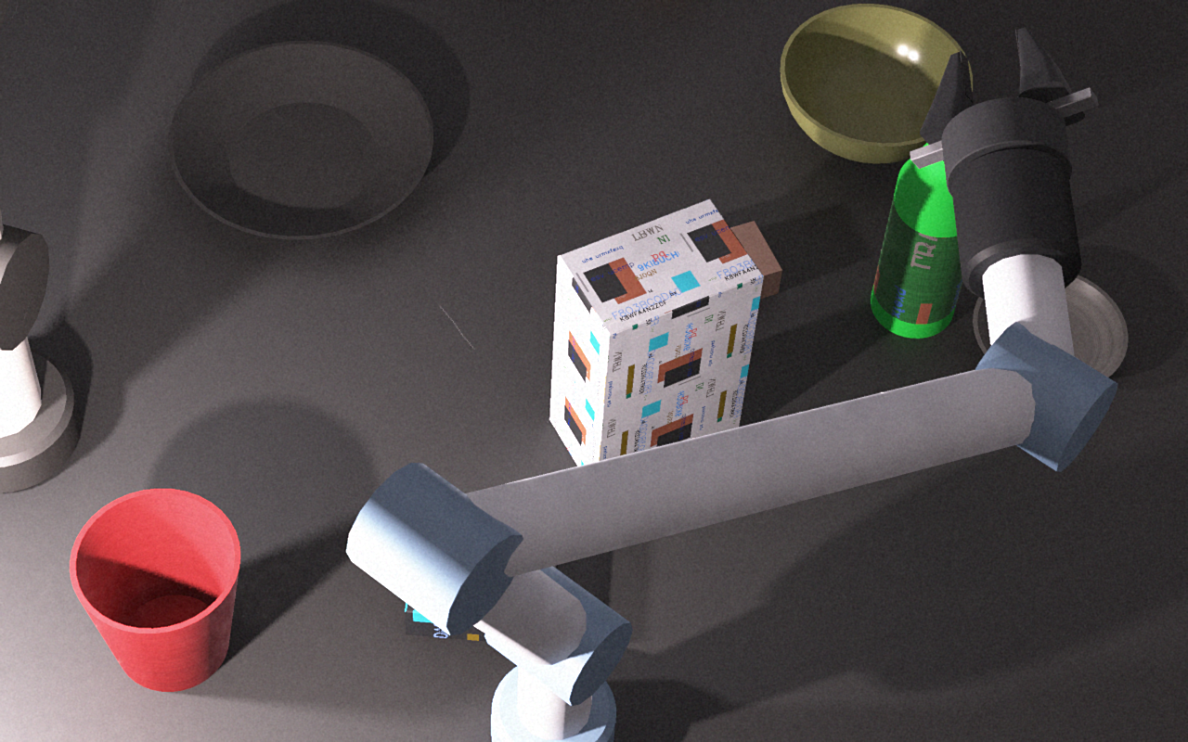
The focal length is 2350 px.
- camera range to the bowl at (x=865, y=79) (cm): 161
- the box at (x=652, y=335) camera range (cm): 130
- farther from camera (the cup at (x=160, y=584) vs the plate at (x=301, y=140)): plate
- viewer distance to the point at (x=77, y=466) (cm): 140
